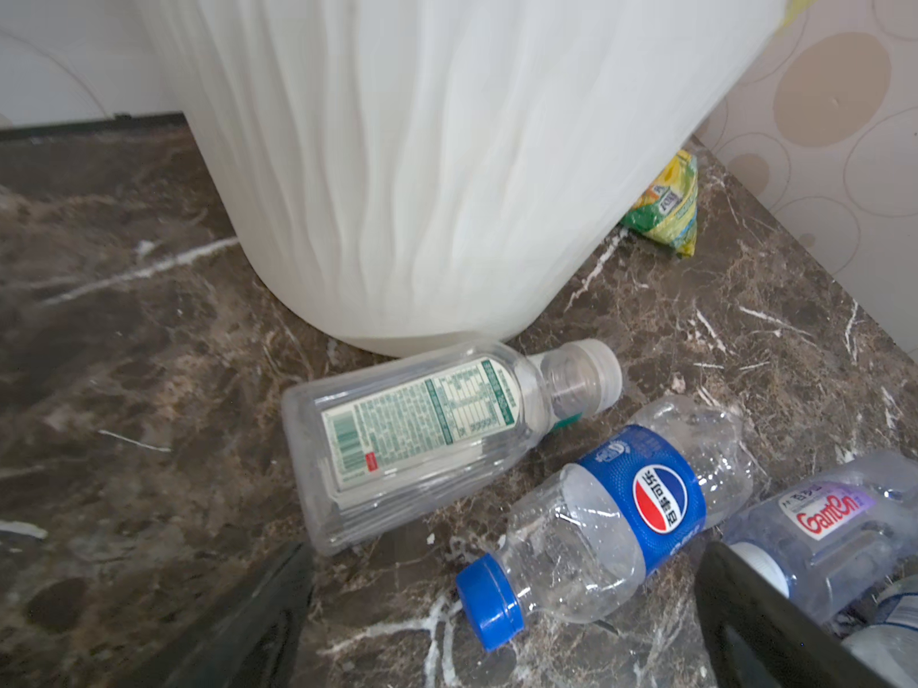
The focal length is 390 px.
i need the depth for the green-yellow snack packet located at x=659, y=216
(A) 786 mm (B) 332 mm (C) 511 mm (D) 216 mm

B

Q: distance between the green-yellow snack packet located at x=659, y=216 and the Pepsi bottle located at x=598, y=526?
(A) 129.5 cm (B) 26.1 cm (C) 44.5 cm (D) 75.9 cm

B

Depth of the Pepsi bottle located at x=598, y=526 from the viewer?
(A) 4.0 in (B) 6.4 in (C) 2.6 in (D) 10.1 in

B

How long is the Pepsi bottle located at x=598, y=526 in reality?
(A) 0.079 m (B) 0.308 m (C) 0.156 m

C

